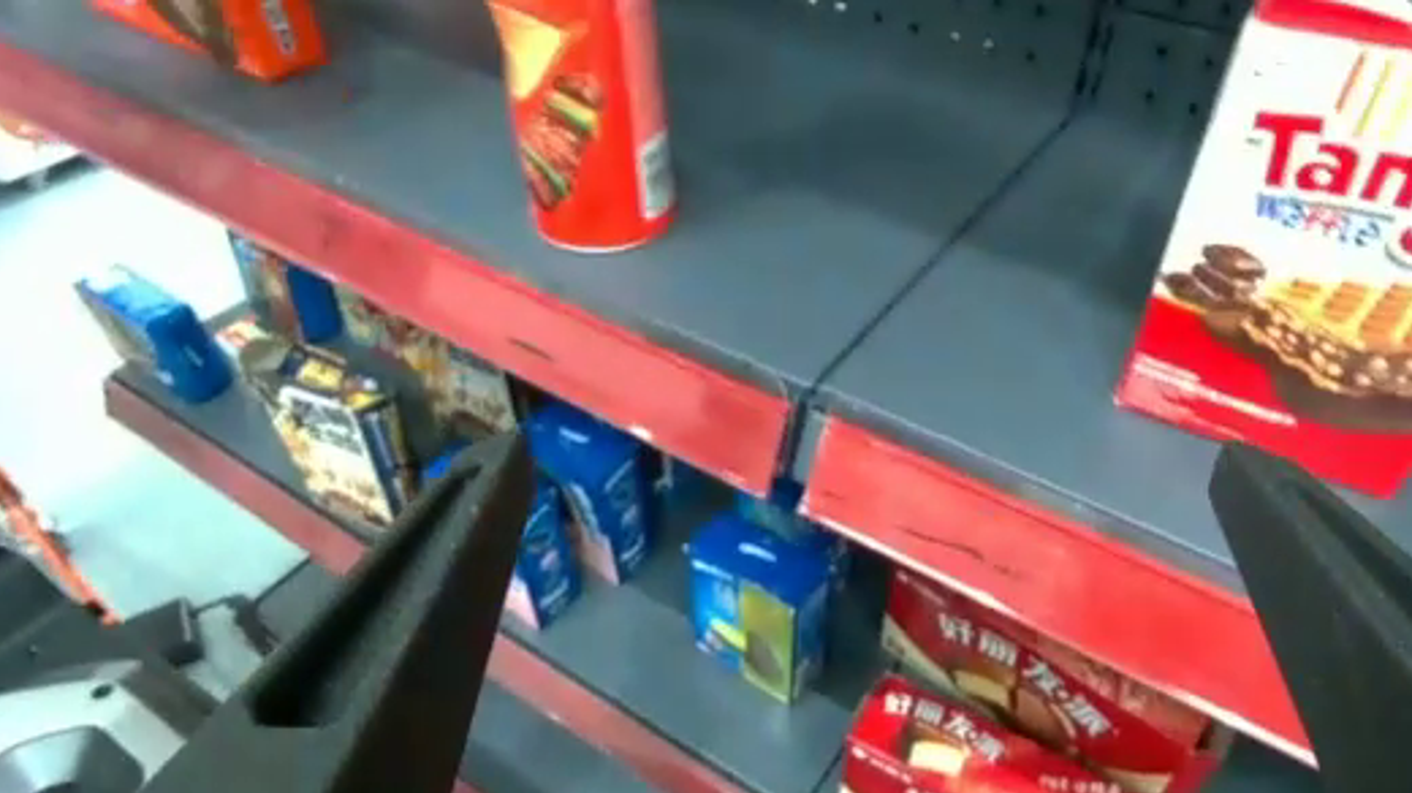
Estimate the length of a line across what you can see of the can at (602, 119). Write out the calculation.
Actual size ≈ 6.0 cm
Edges: (515, 130), (663, 113)
Apparent size = √((663 - 515)² + (130 - 113)²) = 149 px
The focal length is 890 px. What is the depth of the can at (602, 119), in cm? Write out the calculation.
Depth = focal length · actual size / apparent size = 890 · 6.0 / 149 = 35.8 cm
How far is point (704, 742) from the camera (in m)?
0.682
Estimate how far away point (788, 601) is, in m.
0.611
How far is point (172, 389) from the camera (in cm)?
90.5
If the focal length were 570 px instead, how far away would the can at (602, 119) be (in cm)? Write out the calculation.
Depth = focal length · actual size / apparent size = 570 · 6.0 / 149 = 23.0 cm
